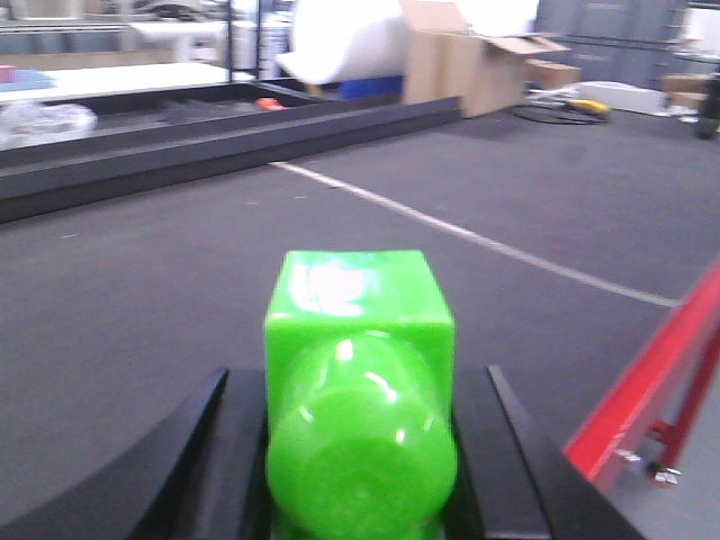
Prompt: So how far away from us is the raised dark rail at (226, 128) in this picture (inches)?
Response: Somewhere near 48.9in.

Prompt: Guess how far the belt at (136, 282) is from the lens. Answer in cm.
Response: It's roughly 75.2cm from the lens.

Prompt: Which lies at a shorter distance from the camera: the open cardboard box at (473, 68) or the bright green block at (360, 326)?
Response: I'd say the bright green block.

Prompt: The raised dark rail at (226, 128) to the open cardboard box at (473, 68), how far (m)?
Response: approx 0.886m

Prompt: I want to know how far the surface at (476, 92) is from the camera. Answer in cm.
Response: I'd estimate 179.2cm.

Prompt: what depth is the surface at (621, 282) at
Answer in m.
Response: Close to 0.820m.

